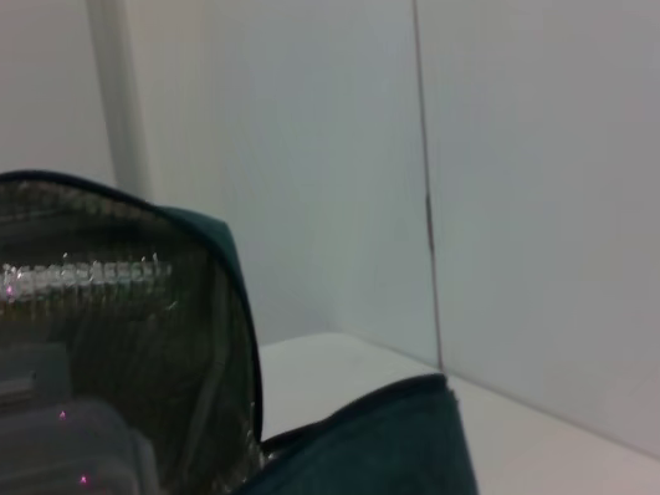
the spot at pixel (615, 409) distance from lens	476 millimeters
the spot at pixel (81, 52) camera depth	1306 millimeters
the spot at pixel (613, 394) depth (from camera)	475 millimeters
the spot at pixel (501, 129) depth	500 millimeters
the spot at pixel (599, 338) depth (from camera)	473 millimeters
